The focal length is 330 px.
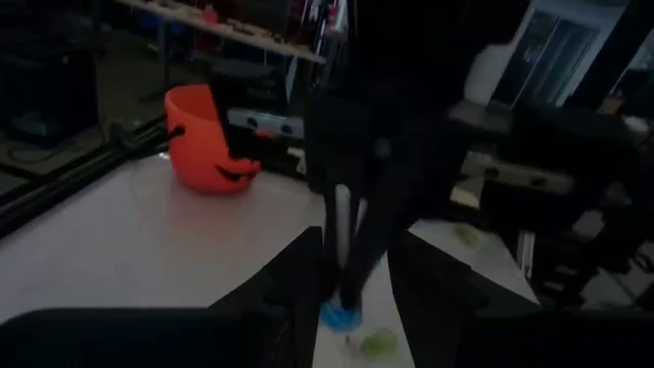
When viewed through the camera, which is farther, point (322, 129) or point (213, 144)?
point (213, 144)

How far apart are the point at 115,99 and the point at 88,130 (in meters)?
0.60

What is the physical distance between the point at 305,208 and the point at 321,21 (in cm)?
240.2

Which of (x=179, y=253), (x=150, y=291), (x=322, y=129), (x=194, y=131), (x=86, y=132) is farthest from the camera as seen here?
(x=86, y=132)

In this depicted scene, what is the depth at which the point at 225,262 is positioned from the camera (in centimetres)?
43.0

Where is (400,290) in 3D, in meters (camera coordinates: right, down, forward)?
(0.020, 0.029, 0.094)

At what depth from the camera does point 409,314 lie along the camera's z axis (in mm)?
87

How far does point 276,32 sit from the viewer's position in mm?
2971

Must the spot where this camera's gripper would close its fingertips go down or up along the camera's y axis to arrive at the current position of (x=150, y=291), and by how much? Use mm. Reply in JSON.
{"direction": "down", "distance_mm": 97}

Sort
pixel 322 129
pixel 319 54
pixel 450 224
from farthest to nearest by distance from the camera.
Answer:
pixel 319 54 > pixel 450 224 > pixel 322 129

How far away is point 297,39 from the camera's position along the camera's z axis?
9.152 feet

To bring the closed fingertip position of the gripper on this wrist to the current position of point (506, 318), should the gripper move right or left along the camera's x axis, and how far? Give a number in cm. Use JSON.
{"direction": "right", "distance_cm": 1.7}

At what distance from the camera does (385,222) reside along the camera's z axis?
121mm

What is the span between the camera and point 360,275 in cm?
11.5

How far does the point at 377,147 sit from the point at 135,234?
407mm

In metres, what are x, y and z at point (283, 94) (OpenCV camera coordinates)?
(-0.025, -0.049, 0.176)

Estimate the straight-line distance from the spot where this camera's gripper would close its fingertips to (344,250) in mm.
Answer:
9

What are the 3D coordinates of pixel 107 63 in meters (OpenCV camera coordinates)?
(-2.244, -1.246, 3.313)

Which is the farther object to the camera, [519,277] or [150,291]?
[519,277]

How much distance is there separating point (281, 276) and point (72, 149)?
248.1cm

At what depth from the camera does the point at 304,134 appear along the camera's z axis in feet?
0.51

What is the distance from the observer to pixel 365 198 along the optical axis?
0.13 meters

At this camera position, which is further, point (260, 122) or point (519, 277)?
point (519, 277)

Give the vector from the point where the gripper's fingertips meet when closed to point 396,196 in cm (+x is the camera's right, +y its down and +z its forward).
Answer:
(1.5, -1.5, 1.5)

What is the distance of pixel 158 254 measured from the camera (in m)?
0.41

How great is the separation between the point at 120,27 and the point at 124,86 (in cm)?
168.6

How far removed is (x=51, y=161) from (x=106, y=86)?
4.248 feet
